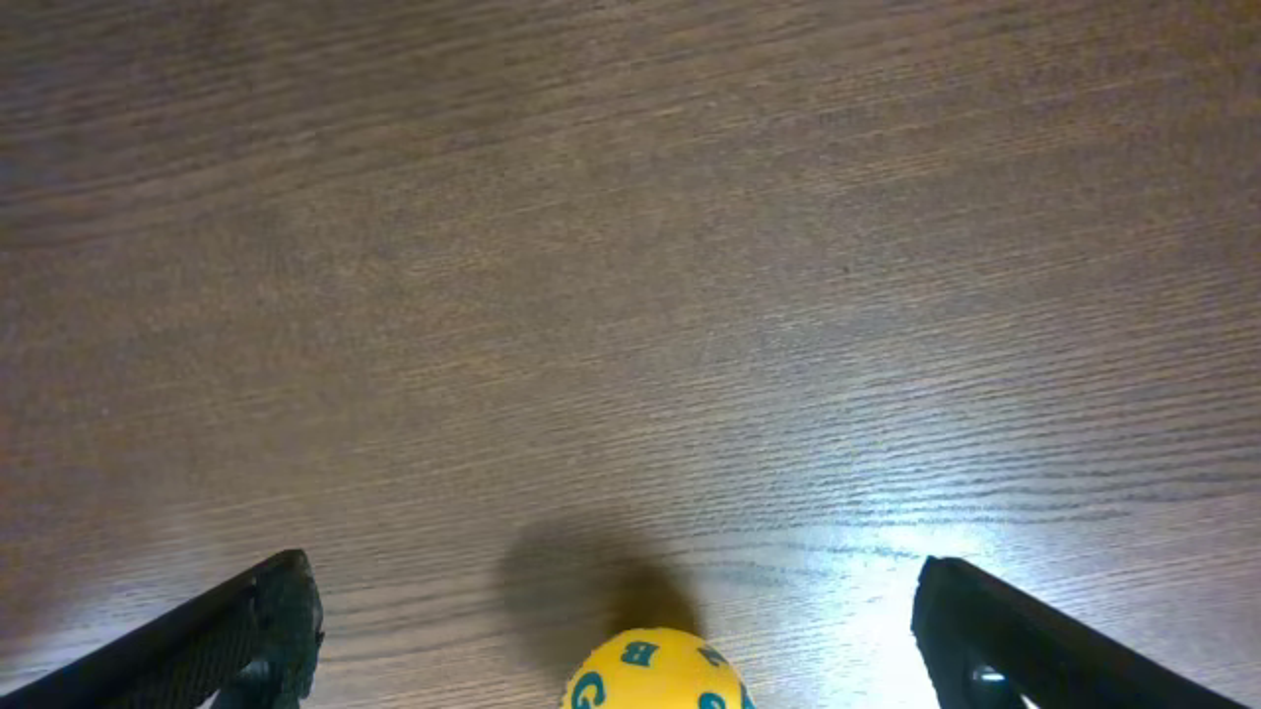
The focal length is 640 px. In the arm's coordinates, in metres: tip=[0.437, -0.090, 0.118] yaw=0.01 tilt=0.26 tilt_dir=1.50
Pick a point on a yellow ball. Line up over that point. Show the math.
Yellow ball: at (655, 670)
Going straight down, the gripper lands at: (618, 391)
Gap right in the image ≈ 0.011 m
Gap up in the image ≈ -0.076 m
Image right, in the arm's axes = (cos(yaw), sin(yaw)) = (cos(0.01), sin(0.01)) = (1.000, 0.010)
Image up, in the arm's axes = (-sin(yaw), cos(yaw)) = (-0.010, 1.000)
Move = gap right · image right + gap up · image up = 0.011 · (1.000, 0.010) + (-0.076) · (-0.010, 1.000) = (0.012, -0.076) m
New position = tip + move = (0.437, -0.090) + (0.012, -0.076) = (0.449, -0.166) m
Length of the move = √(0.012² + (-0.076)²) = 0.077 m
Lined up before the move (within 0.02 m)? 0.077 ≥ 0.02, so no
